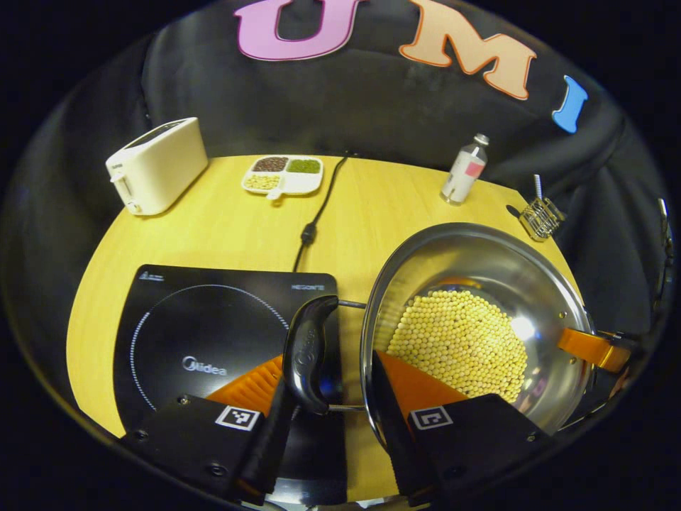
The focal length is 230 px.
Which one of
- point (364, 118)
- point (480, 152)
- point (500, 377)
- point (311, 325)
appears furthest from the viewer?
point (364, 118)

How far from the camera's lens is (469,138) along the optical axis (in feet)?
1.447

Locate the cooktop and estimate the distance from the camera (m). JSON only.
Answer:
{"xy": [201, 333], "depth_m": 0.185}

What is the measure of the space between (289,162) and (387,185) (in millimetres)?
230

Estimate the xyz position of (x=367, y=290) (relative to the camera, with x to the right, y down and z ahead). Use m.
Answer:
(0.036, 0.052, 0.293)

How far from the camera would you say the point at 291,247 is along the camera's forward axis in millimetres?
328

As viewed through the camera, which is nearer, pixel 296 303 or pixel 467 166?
pixel 296 303

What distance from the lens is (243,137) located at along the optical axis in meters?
0.489

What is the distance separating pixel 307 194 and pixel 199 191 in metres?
0.237

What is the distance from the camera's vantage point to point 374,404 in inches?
3.55

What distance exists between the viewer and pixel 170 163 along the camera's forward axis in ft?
1.021

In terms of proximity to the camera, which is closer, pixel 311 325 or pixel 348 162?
pixel 311 325

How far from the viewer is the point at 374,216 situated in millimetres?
393

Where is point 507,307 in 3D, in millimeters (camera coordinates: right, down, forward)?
(192, 67, 203)

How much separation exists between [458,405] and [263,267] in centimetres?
28.7

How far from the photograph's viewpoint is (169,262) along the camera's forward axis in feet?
0.933

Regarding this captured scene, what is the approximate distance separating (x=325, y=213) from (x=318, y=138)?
27.7 cm

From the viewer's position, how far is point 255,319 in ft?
0.672
